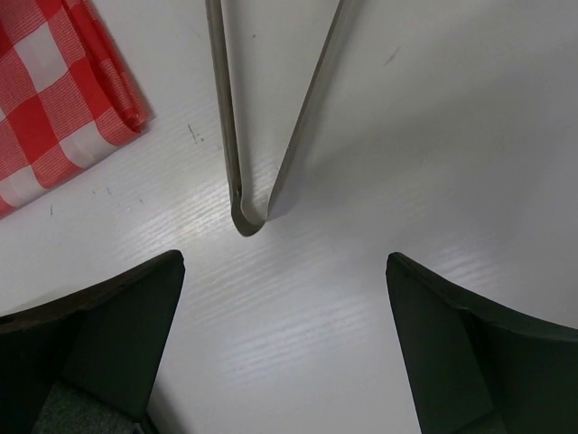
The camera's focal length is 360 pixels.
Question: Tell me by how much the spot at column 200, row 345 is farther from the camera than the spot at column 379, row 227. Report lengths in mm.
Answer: 32

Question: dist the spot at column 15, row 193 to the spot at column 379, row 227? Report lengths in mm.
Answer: 230

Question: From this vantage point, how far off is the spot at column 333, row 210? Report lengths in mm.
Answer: 213

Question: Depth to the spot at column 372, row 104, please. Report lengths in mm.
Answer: 198

